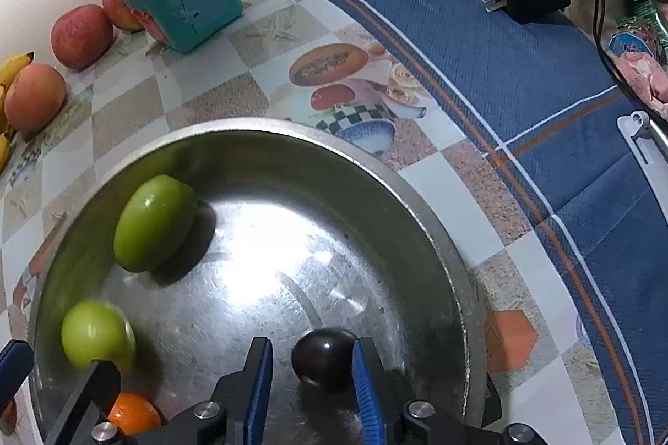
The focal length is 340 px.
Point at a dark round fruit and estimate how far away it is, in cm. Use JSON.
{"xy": [321, 355], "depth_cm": 12.7}
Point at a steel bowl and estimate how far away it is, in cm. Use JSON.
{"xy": [306, 236], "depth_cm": 16.7}
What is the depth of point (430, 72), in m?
0.183
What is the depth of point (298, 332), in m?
0.156
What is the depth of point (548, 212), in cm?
14.7
